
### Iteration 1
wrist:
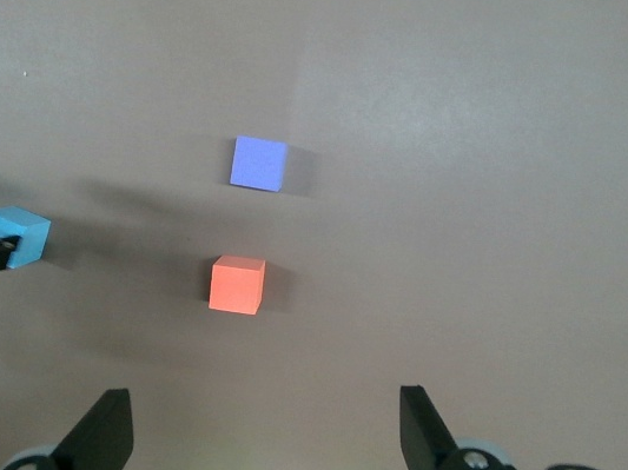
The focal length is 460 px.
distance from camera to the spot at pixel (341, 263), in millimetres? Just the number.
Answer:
644
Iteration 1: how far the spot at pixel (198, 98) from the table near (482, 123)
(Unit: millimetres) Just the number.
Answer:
379

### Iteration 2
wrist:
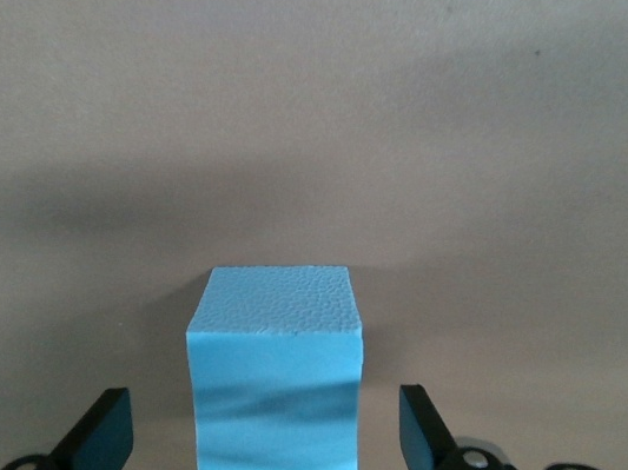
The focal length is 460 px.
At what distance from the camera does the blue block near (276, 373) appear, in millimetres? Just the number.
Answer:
143

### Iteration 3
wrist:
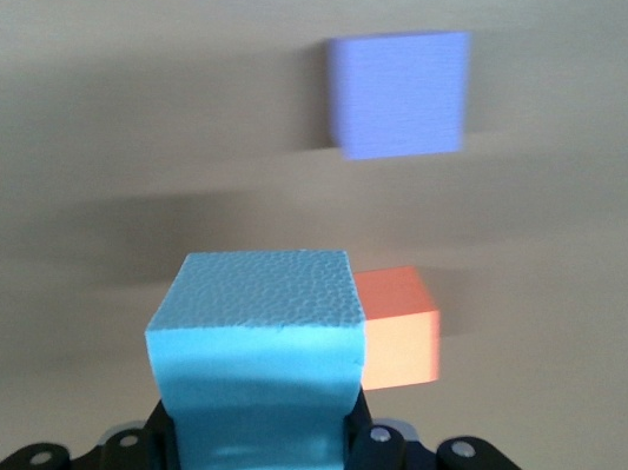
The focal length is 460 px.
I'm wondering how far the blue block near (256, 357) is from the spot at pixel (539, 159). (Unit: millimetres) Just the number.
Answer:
272
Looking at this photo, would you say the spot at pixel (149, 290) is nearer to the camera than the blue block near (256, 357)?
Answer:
no

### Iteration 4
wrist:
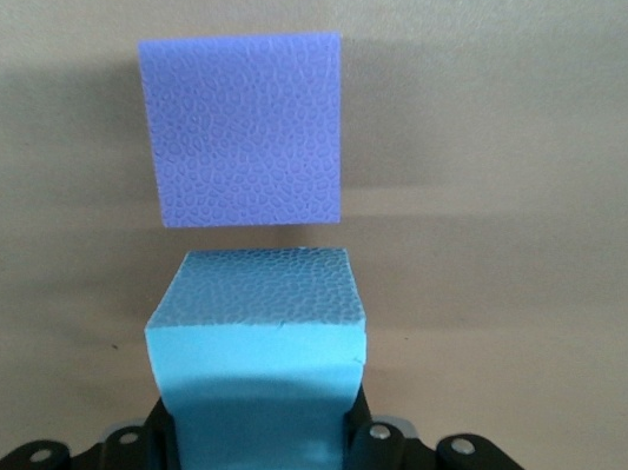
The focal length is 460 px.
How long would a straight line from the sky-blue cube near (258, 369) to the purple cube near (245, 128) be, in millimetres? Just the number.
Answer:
74

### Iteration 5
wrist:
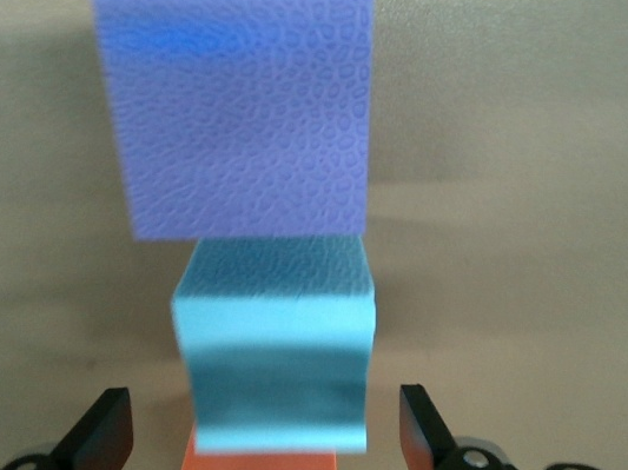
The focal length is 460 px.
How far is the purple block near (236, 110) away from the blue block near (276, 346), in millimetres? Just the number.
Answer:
69
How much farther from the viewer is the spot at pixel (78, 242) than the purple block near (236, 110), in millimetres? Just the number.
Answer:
80
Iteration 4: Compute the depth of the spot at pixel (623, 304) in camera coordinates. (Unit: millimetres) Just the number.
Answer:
244
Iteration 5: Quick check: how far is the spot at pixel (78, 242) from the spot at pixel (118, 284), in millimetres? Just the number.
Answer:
25
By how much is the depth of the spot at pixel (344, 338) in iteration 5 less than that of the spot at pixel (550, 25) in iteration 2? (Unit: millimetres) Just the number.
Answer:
43
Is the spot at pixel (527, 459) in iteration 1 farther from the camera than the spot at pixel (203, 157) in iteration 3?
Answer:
yes
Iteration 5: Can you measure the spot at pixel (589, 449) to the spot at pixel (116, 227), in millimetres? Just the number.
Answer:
263
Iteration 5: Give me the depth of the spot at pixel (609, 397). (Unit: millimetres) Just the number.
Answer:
231
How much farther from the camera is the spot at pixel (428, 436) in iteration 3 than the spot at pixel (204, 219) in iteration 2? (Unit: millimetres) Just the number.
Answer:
238
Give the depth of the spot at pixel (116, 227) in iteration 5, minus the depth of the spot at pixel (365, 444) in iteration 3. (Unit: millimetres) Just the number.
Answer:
73
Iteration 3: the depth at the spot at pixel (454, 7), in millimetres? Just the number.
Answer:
271
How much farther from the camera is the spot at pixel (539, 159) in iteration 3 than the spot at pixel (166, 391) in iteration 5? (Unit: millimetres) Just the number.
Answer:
95
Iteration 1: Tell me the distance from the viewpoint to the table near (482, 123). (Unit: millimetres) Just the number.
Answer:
605
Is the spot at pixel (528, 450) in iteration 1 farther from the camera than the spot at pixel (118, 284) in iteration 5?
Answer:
yes
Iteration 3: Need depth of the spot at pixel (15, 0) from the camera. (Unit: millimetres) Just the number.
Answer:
250
